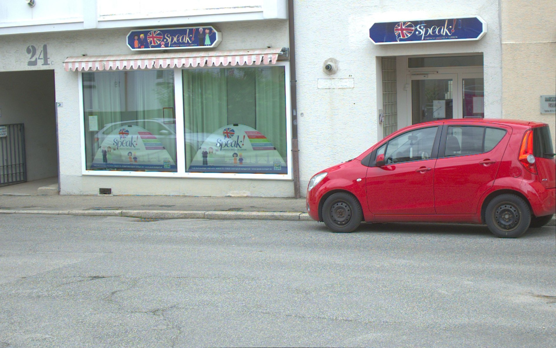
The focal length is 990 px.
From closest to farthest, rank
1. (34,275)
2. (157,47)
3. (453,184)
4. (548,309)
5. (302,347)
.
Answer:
(302,347) → (548,309) → (34,275) → (453,184) → (157,47)

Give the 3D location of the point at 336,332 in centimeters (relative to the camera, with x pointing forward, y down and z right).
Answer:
(799, 129, 48)

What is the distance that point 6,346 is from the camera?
8058 mm

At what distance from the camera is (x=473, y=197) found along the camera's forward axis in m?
13.1

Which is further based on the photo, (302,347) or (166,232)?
(166,232)

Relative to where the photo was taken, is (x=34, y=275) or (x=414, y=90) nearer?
(x=34, y=275)

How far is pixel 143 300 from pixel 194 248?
330cm

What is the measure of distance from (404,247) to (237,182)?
6753mm

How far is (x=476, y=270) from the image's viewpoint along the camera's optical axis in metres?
10.5

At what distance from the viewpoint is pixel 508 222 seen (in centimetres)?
1295

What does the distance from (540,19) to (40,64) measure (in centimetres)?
1031

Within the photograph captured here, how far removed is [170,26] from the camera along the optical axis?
1886 cm

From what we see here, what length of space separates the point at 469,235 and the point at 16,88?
510 inches

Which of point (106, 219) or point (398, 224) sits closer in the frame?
point (398, 224)

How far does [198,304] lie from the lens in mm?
9320

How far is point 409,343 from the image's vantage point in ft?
24.8

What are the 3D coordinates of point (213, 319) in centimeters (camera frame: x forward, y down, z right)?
(874, 130, -55)

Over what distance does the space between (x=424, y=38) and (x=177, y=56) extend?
491 centimetres

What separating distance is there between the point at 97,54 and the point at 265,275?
10489mm

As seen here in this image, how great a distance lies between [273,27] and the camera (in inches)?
718

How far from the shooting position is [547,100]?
635 inches

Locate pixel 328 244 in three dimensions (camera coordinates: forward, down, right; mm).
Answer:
(13086, 967, 696)

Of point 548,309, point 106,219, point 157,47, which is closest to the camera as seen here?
point 548,309
